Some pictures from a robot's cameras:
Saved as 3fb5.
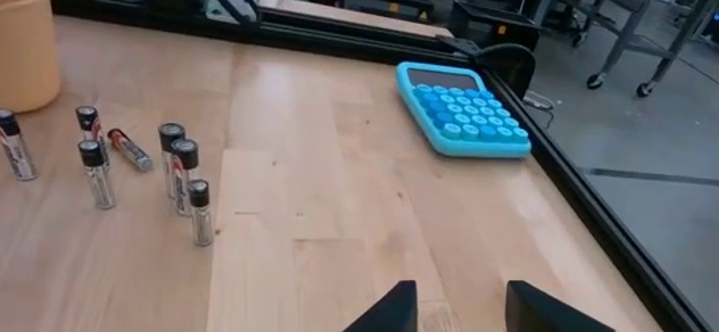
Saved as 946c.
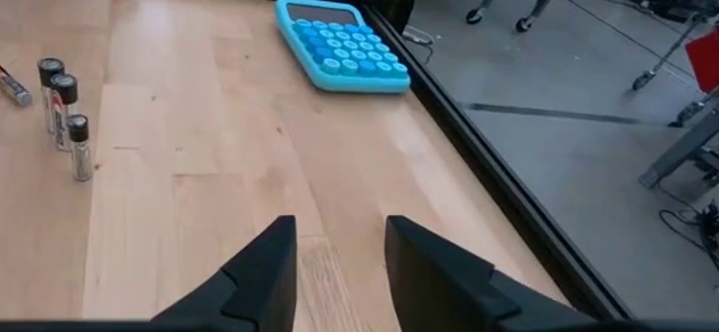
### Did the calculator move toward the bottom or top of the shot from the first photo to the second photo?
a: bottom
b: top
b: top

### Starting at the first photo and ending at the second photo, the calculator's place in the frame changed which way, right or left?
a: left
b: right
a: left

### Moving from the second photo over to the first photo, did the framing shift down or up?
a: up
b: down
a: up

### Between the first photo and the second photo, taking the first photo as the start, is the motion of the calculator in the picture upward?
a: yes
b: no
a: yes

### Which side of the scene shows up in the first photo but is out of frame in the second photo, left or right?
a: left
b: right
a: left

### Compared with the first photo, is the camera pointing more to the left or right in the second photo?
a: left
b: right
b: right

